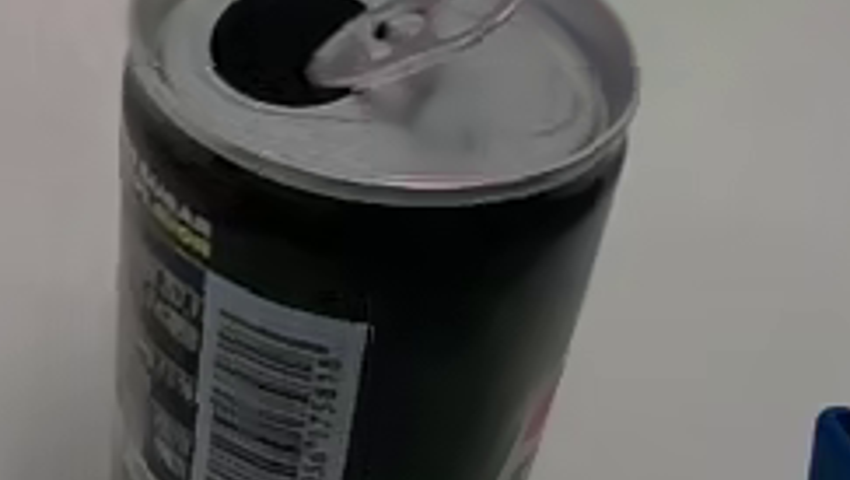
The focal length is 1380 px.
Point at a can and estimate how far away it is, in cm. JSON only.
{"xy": [365, 355], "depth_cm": 13.0}
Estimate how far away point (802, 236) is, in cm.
27.9
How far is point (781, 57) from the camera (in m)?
0.338
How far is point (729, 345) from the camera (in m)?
0.252
